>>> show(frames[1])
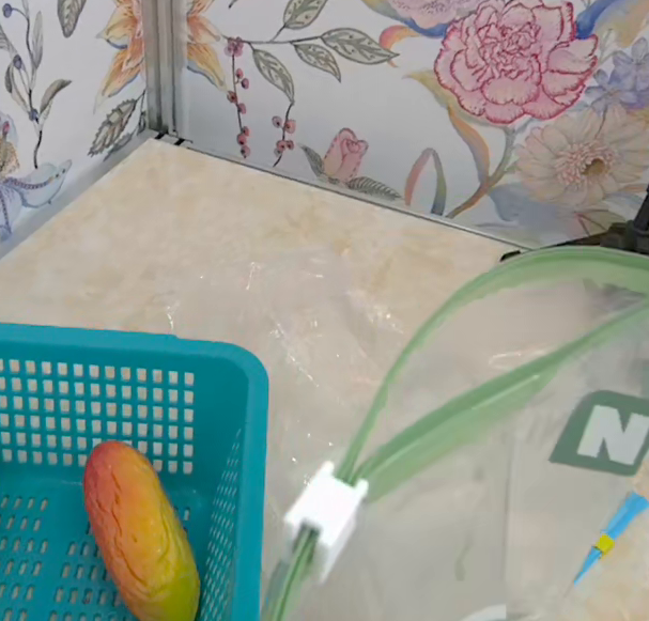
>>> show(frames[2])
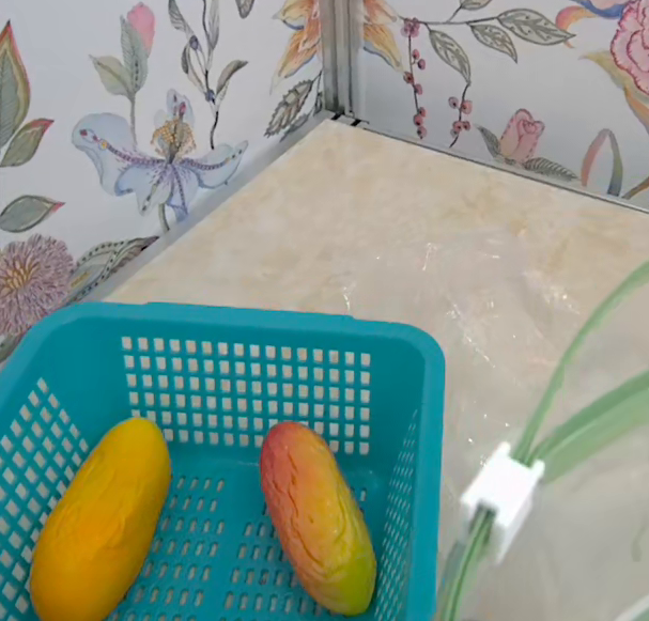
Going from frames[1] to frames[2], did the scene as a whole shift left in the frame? no
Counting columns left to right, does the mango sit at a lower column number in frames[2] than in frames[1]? no
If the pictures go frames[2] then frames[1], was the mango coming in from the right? yes
